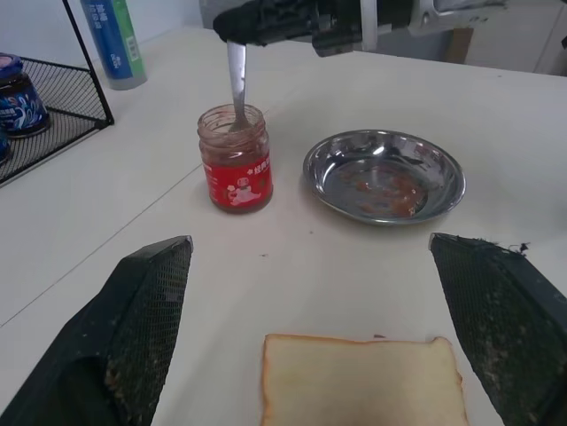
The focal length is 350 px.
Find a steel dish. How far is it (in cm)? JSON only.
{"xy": [384, 177], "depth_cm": 33.7}
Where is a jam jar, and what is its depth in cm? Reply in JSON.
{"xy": [234, 158], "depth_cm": 27.2}
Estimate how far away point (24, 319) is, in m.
0.240
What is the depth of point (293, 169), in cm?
35.4
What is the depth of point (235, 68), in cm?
25.7
